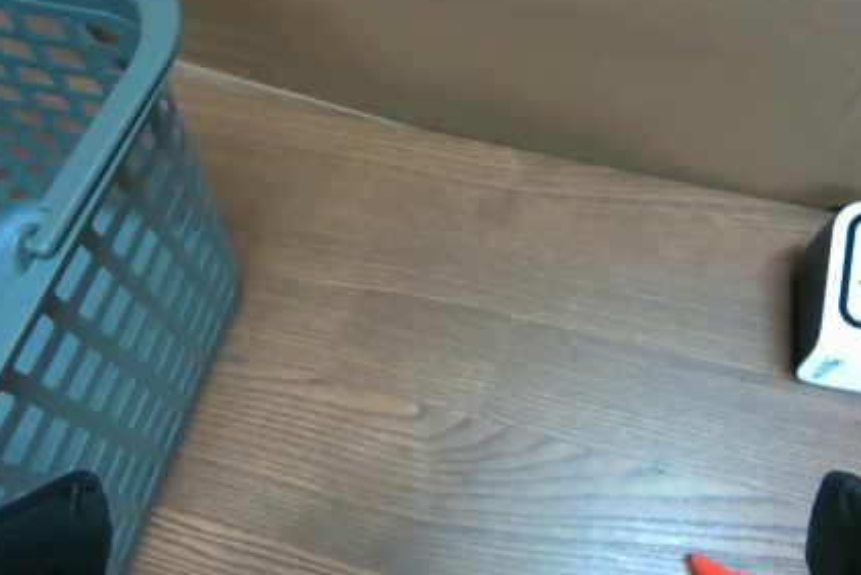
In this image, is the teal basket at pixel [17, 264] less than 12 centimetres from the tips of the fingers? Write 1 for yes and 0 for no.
0

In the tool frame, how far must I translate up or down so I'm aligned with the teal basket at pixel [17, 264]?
down: 4.8 centimetres

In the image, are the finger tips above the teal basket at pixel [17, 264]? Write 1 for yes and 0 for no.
0

